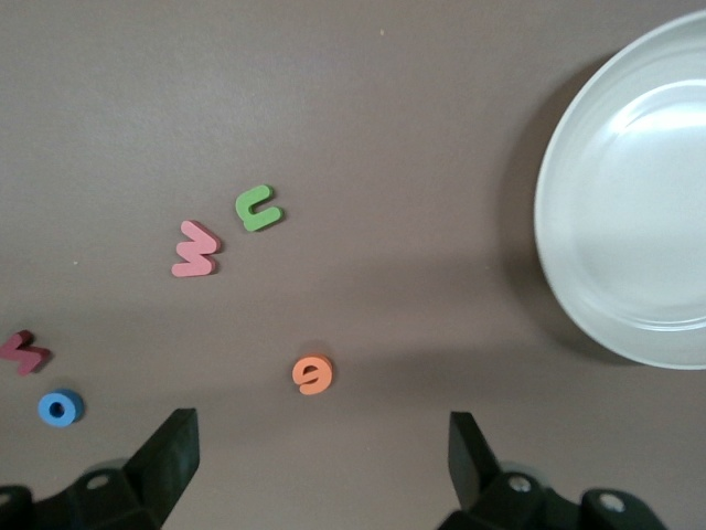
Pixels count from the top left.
I need the distance from the fingertips to the pale round plate seen at (621, 199). Give it in mm. Return JSON. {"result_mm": 218}
Going 190 mm along the direction the fingers point: short of the small orange letter seen at (312, 372) still? Return JSON. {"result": false}
Must the jaws be moved left so they line up with the small orange letter seen at (312, 372)? Return JSON. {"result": true}
